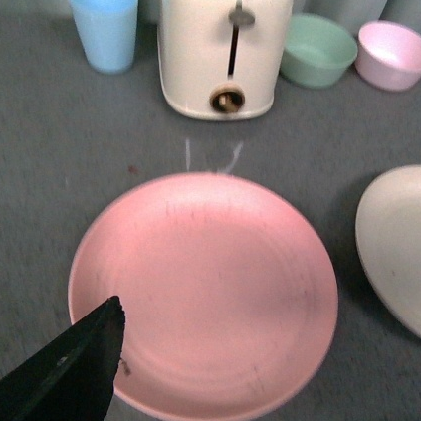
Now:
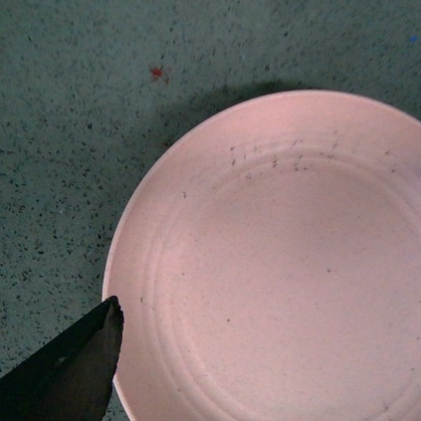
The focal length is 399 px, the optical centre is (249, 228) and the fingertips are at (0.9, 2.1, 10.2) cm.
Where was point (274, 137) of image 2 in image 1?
[193, 199]
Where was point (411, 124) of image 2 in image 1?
[274, 200]
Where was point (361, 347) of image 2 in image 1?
[240, 327]
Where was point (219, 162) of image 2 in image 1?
[157, 210]
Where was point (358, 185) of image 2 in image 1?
[244, 232]
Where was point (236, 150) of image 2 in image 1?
[169, 205]
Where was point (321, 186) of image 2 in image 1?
[221, 230]
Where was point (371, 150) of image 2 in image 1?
[251, 212]
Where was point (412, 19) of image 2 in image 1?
[280, 156]
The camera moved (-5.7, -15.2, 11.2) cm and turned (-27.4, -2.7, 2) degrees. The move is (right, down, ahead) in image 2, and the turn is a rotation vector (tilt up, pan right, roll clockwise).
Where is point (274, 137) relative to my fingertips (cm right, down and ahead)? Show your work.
Same point in image 1: (193, 199)
Lens distortion: small
Without the rotation = (193, 199) rotated by (27.4, 2.7, -2) degrees = (200, -14)
Parallax in y = -14 - 137 = -151 px
Pixels from centre = -14 - 228 = -242 px
Depth = (focal length * move down - pixels from centre * move ahead) / parallax = (399 * (-15.2) - (-242) * 11.2) / (-151) = (-6064.8 - (-2710.4)) / (-151) = -3354.4 / (-151) = 22.2 cm
Right of the camera = (x - centre x) * depth / focal length = (274 - 249) * 22.2 / 399 = 1.4 cm
Down from the camera = (y - centre y) * depth / focal length = (137 - 228) * 22.2 / 399 = -5.1 cm
Offset = (right, down, depth) - fingertips = (1.4, -5.1, 22.2) - (0.9, 2.1, 10.2) = (0.5, -7.2, 12.0) cm
If I closed now, would that point be between the fingertips? no
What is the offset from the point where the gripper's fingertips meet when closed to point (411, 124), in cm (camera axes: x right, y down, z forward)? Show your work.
Same point in image 1: (274, 200)
Lens distortion: small
Without the rotation = (274, 200) rotated by (27.4, 2.7, -2) degrees = (294, -18)
Parallax in y = -18 - 124 = -142 px
Pixels from centre = -18 - 228 = -246 px
Depth = (focal length * move down - pixels from centre * move ahead) / parallax = (399 * (-15.2) - (-246) * 11.2) / (-142) = (-6064.8 - (-2755.2)) / (-142) = -3309.6 / (-142) = 23.3 cm
Right of the camera = (x - centre x) * depth / focal length = (411 - 249) * 23.3 / 399 = 9.5 cm
Down from the camera = (y - centre y) * depth / focal length = (124 - 228) * 23.3 / 399 = -6.1 cm
Offset = (right, down, depth) - fingertips = (9.5, -6.1, 23.3) - (0.9, 2.1, 10.2) = (8.6, -8.2, 13.1) cm
If I closed now, would that point be between the fingertips? no
